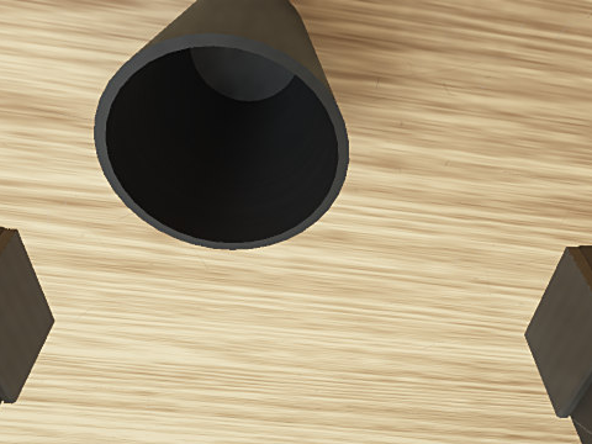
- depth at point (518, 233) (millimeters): 264
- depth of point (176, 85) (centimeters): 18.7
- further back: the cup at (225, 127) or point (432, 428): point (432, 428)
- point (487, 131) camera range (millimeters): 226
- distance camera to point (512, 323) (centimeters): 31.1
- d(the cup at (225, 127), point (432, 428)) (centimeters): 30.1
